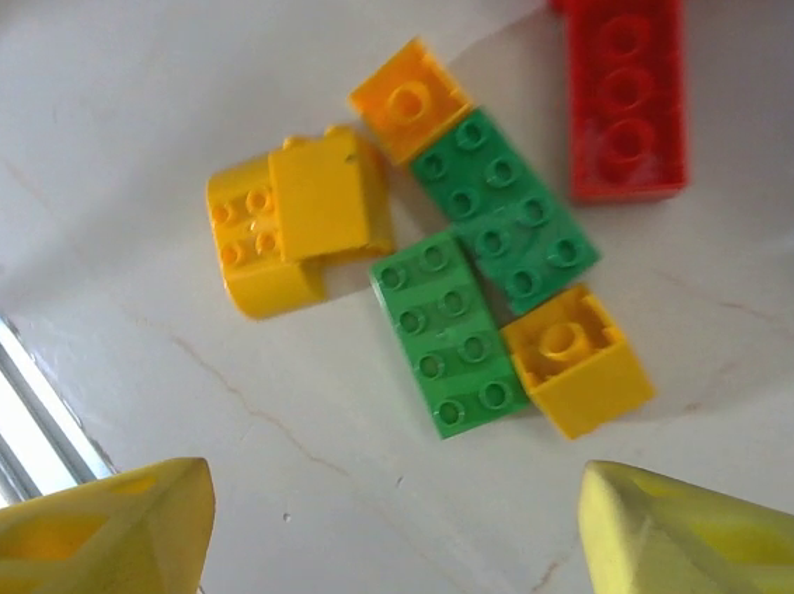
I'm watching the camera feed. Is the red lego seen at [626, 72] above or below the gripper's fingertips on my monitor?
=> above
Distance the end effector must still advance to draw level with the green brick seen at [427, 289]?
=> 9.5 centimeters
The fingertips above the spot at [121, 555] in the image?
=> yes
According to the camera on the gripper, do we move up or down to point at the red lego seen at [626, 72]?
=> up
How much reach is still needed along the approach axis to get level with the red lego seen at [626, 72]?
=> 10.8 centimeters
